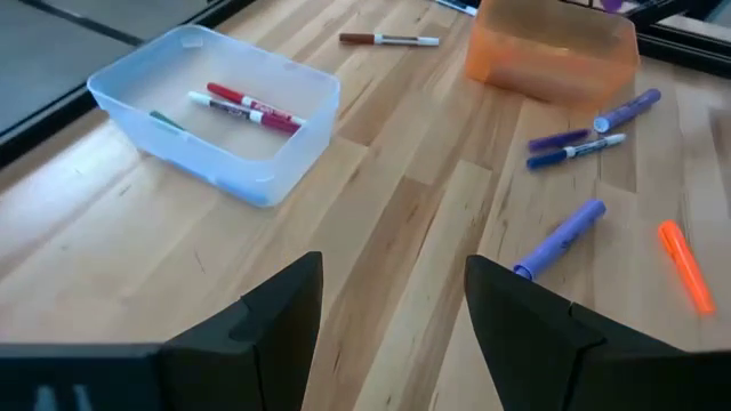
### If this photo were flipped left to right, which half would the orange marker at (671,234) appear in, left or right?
left

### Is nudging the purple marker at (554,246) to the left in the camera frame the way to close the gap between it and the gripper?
yes

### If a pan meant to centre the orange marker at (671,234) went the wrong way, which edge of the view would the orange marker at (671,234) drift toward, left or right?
right

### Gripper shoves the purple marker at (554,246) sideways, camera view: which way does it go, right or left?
right

